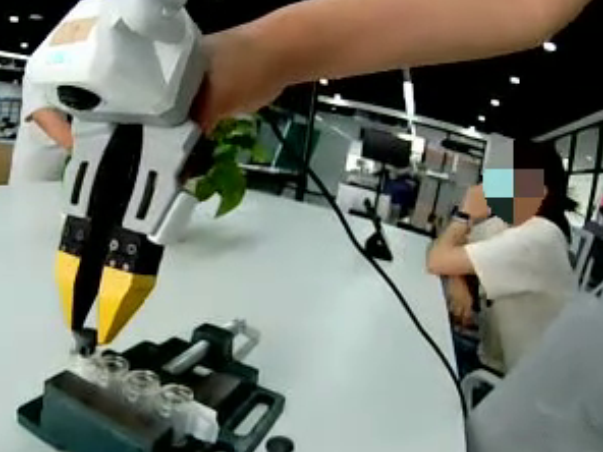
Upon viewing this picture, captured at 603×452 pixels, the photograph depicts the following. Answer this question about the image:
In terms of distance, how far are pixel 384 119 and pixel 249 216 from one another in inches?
201.85

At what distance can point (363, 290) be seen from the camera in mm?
748

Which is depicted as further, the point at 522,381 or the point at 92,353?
the point at 522,381

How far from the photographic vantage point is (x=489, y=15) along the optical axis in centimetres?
25.0

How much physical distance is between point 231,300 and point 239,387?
0.256 meters

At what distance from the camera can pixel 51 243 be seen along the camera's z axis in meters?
0.607

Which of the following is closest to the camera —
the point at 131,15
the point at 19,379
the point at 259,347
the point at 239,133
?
the point at 131,15

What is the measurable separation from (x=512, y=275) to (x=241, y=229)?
2.160 feet

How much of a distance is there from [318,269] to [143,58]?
25.82 inches

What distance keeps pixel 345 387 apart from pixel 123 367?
227 mm

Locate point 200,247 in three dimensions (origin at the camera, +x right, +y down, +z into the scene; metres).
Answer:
(-0.184, 0.038, 0.778)

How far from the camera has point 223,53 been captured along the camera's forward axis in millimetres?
233

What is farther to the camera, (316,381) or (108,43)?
(316,381)

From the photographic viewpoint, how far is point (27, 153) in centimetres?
139.4

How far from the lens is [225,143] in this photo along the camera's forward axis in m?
0.714

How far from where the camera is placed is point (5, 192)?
0.954m

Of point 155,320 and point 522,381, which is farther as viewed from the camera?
point 155,320

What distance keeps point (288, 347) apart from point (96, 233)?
268 mm

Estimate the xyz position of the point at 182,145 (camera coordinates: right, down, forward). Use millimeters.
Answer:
(-61, -43, 219)

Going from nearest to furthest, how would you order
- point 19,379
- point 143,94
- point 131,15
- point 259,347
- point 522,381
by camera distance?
point 131,15 < point 143,94 < point 19,379 < point 522,381 < point 259,347

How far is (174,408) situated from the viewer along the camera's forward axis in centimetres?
20.9

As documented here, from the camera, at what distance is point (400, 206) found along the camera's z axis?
5.088 metres

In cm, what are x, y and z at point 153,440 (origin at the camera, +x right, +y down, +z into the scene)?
(-7.1, 10.7, 18.7)
